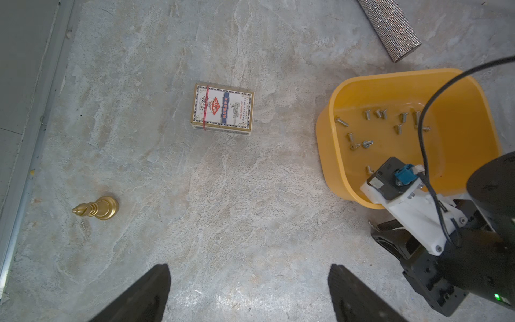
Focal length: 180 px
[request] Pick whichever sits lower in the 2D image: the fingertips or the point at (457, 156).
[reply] the fingertips
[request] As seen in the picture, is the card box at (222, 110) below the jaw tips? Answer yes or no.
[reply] no
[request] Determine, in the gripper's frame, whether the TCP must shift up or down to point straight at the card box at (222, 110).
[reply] up
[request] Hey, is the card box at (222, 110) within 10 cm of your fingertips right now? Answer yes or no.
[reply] no
